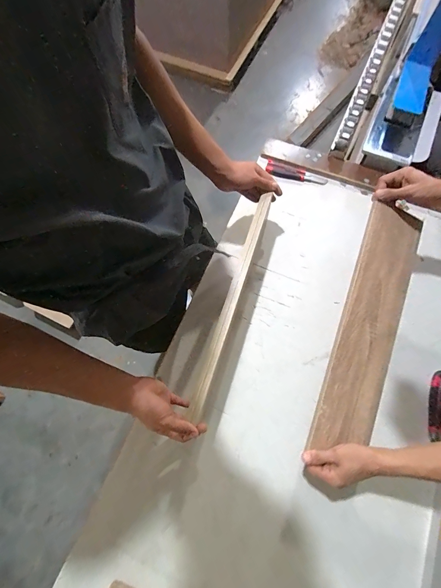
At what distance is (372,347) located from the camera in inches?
22.43

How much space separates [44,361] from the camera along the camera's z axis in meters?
0.45

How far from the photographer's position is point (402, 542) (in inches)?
21.73

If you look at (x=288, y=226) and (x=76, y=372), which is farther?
(x=288, y=226)

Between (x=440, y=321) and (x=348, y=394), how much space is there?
1.148ft

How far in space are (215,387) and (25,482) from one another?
129.7cm

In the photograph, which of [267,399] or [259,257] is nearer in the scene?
[267,399]

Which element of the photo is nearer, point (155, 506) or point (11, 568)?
point (155, 506)

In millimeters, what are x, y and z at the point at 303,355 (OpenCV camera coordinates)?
(199, 148, 661)

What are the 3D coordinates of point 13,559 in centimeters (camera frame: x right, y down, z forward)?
(-91.4, 117.1, 121.7)

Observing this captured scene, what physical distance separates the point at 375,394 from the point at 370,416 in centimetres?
4.7

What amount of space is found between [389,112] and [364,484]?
1005 millimetres

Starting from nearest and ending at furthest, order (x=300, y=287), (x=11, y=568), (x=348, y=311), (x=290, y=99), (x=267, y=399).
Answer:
(x=348, y=311) < (x=267, y=399) < (x=300, y=287) < (x=11, y=568) < (x=290, y=99)

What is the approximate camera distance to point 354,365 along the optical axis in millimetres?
564

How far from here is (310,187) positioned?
0.83 meters

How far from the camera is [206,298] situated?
734 mm

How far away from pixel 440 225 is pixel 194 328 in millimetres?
739

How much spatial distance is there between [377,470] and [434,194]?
531 mm

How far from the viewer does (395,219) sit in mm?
611

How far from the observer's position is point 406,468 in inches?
18.46

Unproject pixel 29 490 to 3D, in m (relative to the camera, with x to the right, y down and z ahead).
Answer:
(-0.891, 0.919, 1.291)

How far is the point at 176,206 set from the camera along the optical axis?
0.45 metres

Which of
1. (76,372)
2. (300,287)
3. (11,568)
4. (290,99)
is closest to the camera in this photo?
(76,372)
